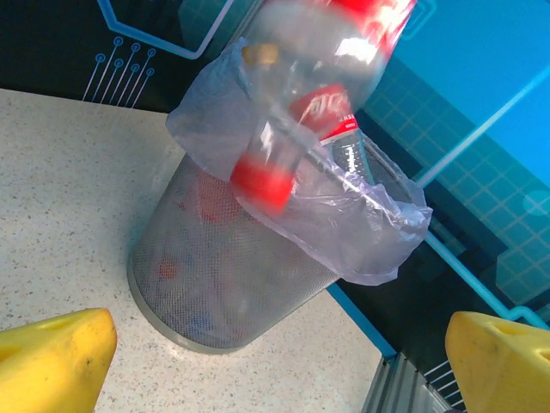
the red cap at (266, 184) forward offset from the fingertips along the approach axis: 15.3 cm.
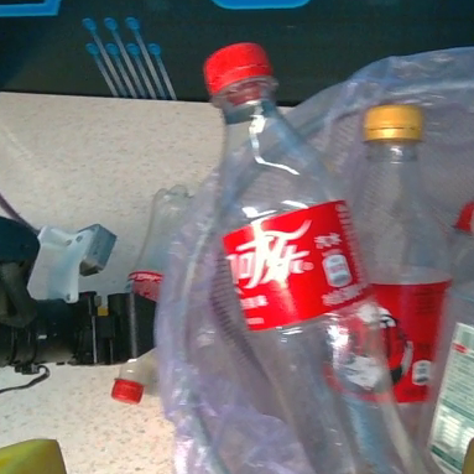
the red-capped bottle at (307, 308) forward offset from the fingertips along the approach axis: 11.2 cm.
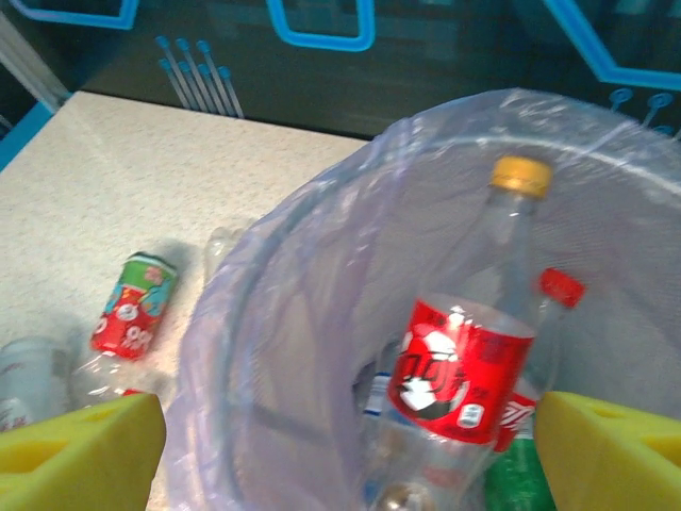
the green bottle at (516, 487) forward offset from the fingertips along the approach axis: 16.2 cm.
